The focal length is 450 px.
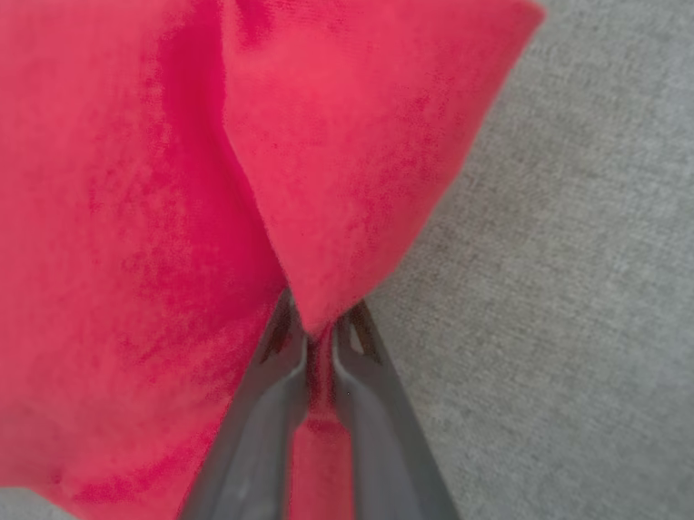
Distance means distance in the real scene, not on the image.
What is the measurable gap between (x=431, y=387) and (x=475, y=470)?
0.02 metres

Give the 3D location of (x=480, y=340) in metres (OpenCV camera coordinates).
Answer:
(0.027, 0.017, 0.093)

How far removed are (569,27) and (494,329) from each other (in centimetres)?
6.3

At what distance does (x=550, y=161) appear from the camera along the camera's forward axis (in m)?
0.09

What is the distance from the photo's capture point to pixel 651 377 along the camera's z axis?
8.5 cm

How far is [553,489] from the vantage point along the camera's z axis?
0.09m

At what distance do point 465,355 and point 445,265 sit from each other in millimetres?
19

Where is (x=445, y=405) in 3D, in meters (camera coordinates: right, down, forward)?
(0.021, 0.030, 0.095)

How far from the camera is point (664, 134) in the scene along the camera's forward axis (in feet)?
0.28

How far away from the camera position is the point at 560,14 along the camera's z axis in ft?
0.29

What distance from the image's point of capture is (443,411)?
0.10 m

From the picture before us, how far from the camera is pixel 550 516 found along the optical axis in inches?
3.56

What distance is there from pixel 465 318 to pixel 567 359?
0.81 inches

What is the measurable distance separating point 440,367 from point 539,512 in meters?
0.03

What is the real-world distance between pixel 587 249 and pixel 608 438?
0.121 feet

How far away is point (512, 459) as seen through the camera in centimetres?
9.2

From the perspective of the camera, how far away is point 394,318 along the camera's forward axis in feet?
0.32

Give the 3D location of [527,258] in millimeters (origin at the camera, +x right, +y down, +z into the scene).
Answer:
(36, 0, 90)
